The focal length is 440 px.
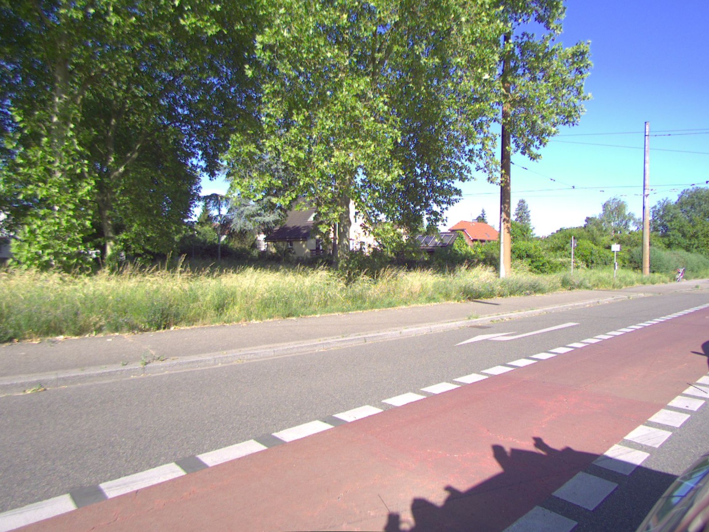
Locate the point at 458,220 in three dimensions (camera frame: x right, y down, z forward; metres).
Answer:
(18.38, -7.73, 78.46)

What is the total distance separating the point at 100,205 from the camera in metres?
20.1

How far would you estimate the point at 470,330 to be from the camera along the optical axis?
380 inches

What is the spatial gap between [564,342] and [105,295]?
8813mm

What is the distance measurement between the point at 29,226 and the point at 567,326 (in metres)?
13.6

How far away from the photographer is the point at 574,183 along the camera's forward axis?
79.6ft

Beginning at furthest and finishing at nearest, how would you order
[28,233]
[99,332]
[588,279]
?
[588,279], [28,233], [99,332]

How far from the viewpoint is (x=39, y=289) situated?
27.0 ft

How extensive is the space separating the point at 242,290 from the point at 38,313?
4673mm

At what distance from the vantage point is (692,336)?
359 inches

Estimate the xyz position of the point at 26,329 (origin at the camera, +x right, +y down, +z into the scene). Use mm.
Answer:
(-5436, 1015, 7096)

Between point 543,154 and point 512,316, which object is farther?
point 543,154

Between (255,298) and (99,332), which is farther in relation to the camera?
(255,298)

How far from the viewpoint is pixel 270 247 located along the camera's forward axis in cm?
4655

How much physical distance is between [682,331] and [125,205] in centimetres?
2098

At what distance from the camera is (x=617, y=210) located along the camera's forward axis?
6977 centimetres

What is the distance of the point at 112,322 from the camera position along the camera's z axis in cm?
783

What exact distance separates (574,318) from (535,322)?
144 cm

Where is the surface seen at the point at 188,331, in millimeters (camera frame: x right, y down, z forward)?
(-3075, 1172, 8024)

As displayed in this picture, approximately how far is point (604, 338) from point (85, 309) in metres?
9.77

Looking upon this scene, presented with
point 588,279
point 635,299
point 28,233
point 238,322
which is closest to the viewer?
point 238,322

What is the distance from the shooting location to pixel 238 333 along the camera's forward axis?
8.09m

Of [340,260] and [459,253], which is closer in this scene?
[340,260]
